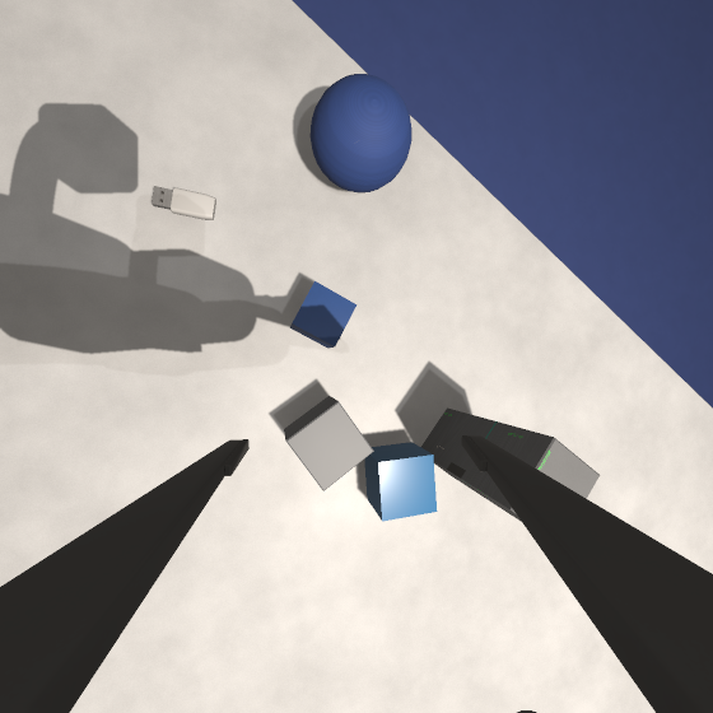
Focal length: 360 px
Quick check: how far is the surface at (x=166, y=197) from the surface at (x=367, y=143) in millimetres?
136
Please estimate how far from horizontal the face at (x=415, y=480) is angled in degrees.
0
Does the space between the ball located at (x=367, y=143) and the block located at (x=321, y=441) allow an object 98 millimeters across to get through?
yes
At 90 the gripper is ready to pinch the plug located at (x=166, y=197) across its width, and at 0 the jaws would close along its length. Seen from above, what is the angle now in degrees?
9
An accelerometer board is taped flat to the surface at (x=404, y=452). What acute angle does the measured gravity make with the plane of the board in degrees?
1
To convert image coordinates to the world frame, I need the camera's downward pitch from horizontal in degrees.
77
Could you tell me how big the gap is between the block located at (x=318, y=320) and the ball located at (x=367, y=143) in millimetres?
68
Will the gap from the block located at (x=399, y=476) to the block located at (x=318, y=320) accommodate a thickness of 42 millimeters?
yes
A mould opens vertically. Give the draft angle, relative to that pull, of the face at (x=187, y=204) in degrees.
89
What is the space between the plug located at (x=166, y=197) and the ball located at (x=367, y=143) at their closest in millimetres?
72
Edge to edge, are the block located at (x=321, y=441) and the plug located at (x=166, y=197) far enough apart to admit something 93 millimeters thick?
yes
